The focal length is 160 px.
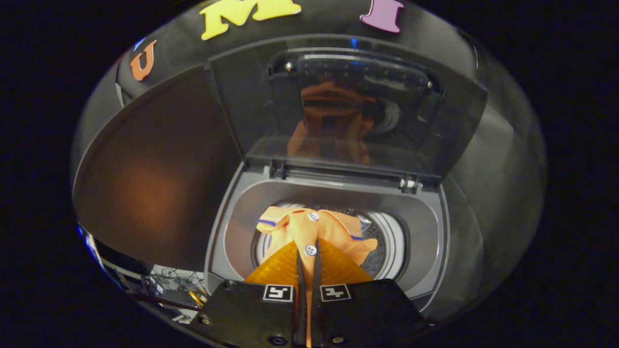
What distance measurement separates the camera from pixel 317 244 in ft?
0.421

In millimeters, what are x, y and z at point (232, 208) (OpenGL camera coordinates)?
(-112, -57, -211)

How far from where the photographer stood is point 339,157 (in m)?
0.215

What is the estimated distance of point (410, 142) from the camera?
0.564 ft

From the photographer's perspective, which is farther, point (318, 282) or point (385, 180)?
point (385, 180)

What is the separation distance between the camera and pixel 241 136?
0.225 meters

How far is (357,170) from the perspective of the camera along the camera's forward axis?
21.7 centimetres

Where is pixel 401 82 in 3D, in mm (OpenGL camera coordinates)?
(96, 111, -120)

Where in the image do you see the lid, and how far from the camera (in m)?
[346,105], 0.163 m

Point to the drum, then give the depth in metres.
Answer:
(384, 238), 0.222 metres

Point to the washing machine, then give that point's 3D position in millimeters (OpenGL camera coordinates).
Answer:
(423,239), at (168, -109, -173)

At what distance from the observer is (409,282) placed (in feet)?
0.458

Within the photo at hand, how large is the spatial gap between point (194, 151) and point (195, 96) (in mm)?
108

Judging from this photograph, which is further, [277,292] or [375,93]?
[375,93]

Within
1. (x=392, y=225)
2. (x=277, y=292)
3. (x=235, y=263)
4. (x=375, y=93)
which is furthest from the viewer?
(x=392, y=225)

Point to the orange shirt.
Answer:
(311, 233)

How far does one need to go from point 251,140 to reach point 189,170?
12.0 cm

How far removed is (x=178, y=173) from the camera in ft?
0.613

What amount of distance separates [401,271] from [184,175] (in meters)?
0.380

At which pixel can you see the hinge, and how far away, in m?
[409,184], 0.199 m

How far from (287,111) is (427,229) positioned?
268 millimetres

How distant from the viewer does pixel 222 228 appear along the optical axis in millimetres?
197
